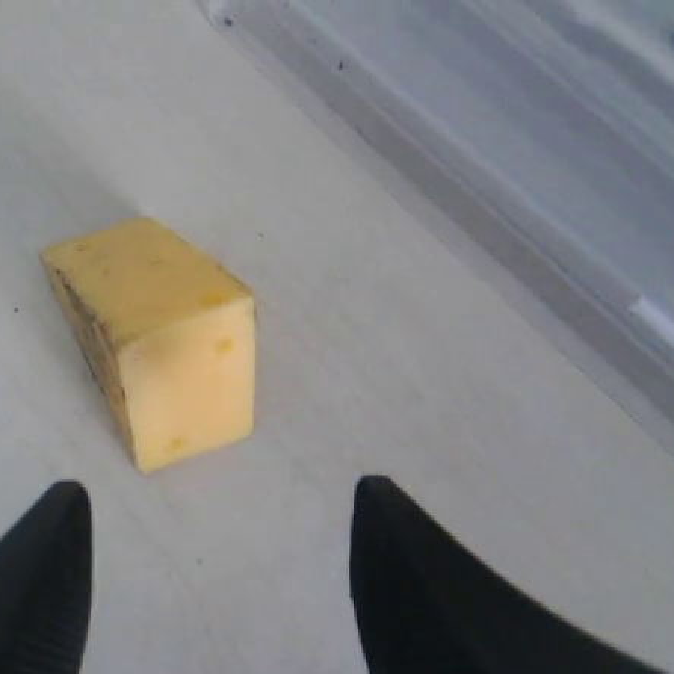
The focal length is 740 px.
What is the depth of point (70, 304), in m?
0.18
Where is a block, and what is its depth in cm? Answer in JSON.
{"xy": [162, 321], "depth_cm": 15.4}
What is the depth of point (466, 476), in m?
0.20
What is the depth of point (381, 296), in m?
0.22
